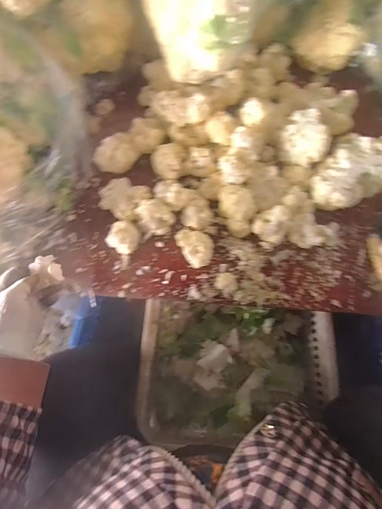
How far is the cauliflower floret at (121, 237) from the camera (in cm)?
55.6
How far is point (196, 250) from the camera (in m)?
0.519
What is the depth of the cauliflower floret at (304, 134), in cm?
55.5
